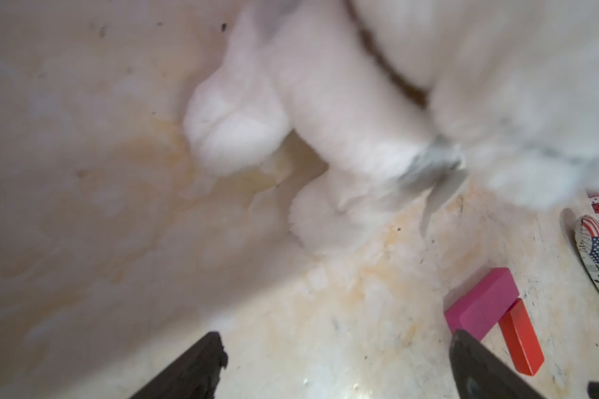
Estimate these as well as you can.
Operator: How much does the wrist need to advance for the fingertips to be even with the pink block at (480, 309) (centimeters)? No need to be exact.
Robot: Approximately 8cm.
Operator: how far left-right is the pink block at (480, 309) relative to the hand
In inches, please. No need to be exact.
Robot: That's 5in to the right.
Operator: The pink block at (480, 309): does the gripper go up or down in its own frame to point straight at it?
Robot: The gripper should go down.
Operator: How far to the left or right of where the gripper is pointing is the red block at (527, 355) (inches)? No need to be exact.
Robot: I'd say 7in to the right.
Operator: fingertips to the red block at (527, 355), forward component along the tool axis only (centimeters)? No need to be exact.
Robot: Something like 8cm.
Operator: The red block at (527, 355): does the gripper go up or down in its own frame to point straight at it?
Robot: Shift down.
